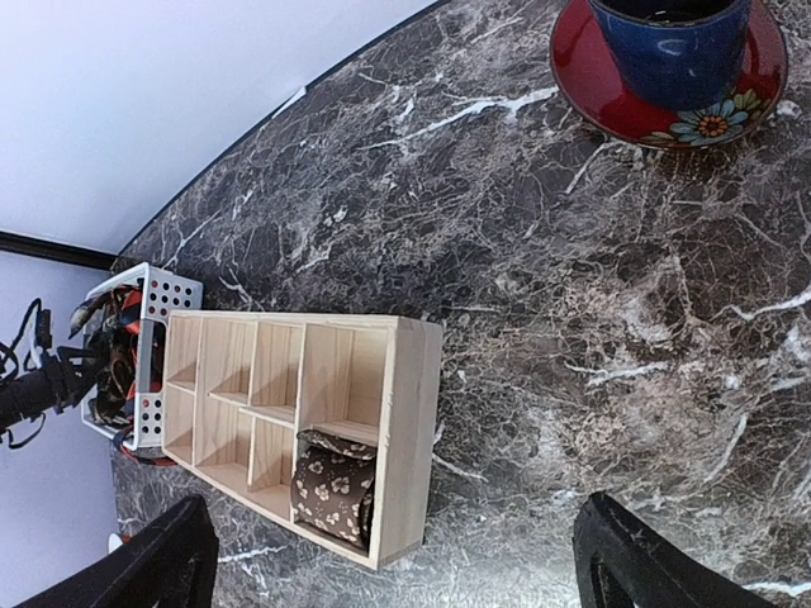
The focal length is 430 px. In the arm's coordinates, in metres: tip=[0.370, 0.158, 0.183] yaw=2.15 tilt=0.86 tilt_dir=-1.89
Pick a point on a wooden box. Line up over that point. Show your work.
Wooden box: pixel (255, 379)
Going straight down, the gripper lands at: (569, 439)
Offset right in the picture ≈ -0.242 m
Offset up in the picture ≈ 0.039 m
Picture right, in the arm's axes = (cos(yaw), sin(yaw)) = (cos(2.15), sin(2.15)) = (-0.547, 0.837)
Picture up, in the arm's axes = (-sin(yaw), cos(yaw)) = (-0.837, -0.547)
Move = offset right * picture right + offset up * picture up = -0.242 * (-0.547, 0.837) + 0.039 * (-0.837, -0.547) = (0.100, -0.224) m
Target = tip + move = (0.370, 0.158) + (0.100, -0.224) = (0.470, -0.066) m
Length of the move = sqrt(0.100^2 + (-0.224)^2) = 0.245 m
Already lined up (within 0.02 m)? 0.245 >= 0.02, so no
